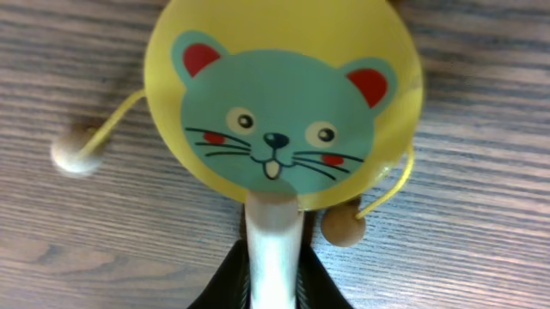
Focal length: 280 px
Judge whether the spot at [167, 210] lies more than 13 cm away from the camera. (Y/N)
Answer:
N
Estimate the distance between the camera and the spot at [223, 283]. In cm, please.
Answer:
6.5
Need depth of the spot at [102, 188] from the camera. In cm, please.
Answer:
9.2
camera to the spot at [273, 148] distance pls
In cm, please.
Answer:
6.1
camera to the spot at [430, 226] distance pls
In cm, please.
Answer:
8.0
